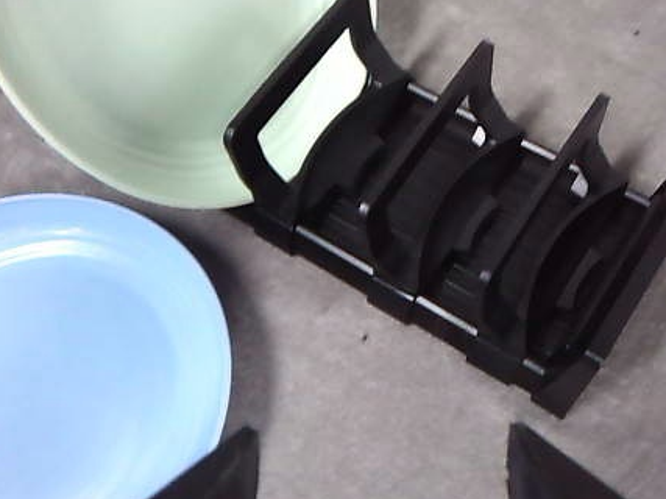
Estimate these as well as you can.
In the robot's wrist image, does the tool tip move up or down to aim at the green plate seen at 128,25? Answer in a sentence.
Shift up.

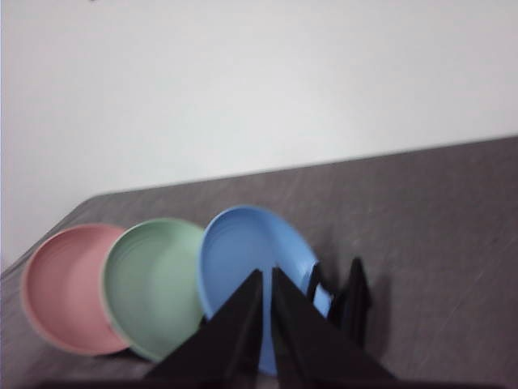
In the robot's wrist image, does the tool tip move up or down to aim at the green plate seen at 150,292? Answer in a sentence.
Shift down.

